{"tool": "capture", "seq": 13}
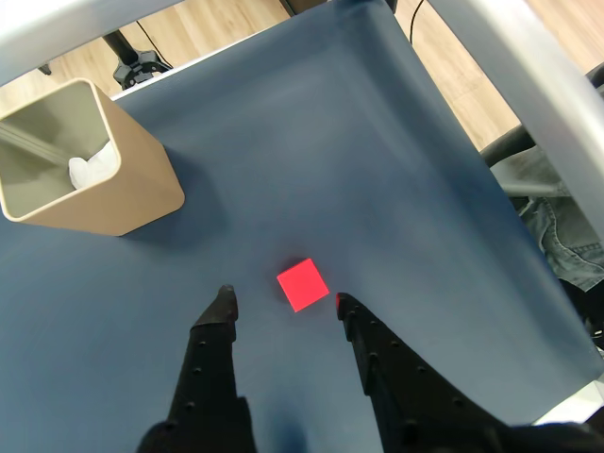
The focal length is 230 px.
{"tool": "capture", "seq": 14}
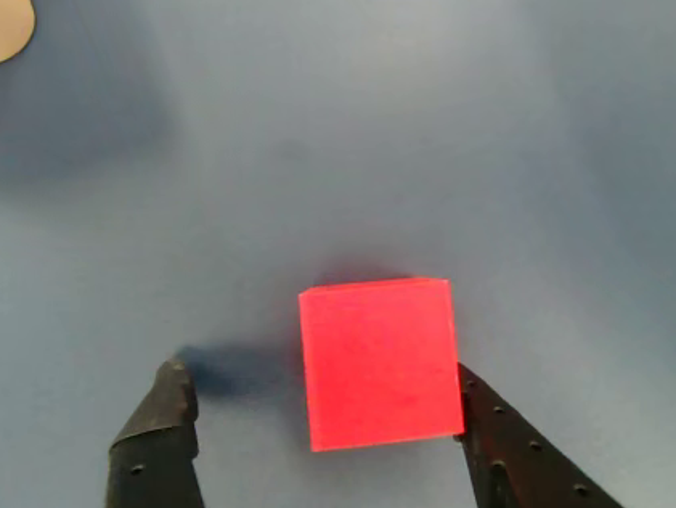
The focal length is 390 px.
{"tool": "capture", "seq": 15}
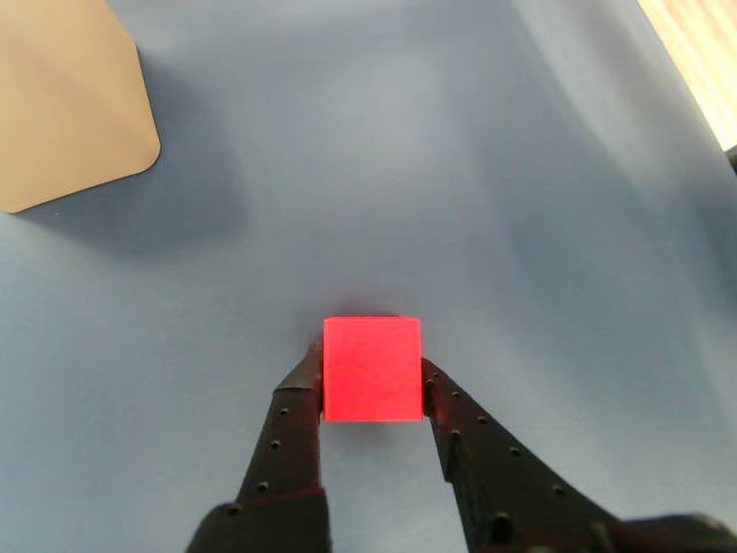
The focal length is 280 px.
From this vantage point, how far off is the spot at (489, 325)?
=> 6.0 inches
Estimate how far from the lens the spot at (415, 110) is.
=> 6.3 inches
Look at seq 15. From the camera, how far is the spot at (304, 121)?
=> 5.9 inches
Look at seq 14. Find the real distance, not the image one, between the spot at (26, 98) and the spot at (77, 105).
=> 0.6 inches
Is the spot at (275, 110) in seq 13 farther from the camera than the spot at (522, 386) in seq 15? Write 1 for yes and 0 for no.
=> 1
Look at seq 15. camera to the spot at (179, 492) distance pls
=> 5.0 inches
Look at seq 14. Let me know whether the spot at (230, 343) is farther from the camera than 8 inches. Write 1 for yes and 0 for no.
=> 0
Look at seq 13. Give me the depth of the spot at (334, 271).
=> 7.3 inches
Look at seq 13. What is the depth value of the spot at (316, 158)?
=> 7.7 inches
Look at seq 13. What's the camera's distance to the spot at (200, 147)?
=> 7.8 inches
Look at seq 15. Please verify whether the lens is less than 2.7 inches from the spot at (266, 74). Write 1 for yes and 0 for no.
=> 0
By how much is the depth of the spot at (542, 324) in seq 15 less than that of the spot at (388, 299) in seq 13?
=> 1.0 inches
